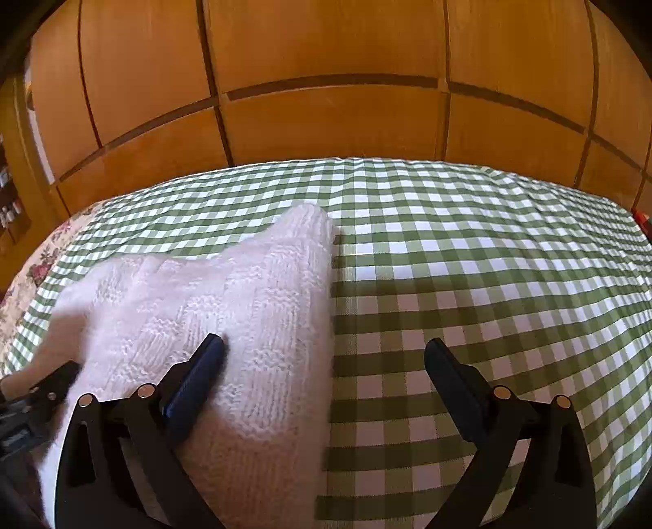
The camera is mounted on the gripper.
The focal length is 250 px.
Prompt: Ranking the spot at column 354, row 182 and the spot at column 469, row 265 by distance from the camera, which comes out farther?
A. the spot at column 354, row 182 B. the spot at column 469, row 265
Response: A

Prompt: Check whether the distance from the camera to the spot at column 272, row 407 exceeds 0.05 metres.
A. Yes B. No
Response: A

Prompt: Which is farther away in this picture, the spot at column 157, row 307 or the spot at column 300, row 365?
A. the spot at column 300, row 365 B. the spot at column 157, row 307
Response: B

